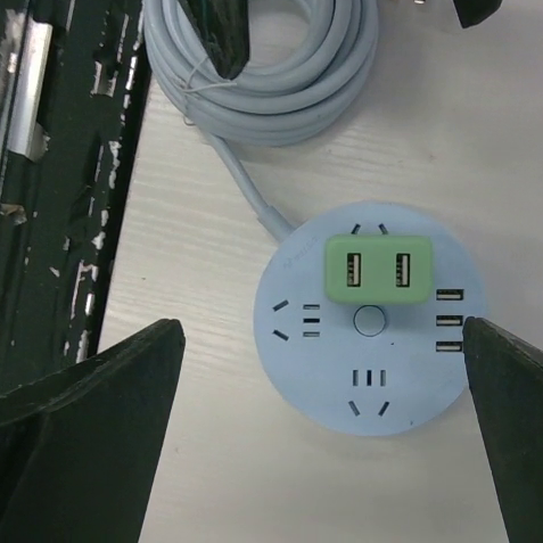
Would pulling the green plug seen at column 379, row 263 to the left bring it closer to the centre of the photo?

Yes.

If the green plug were slid straight up to the top edge of the photo, would it still be in the left half?

No.

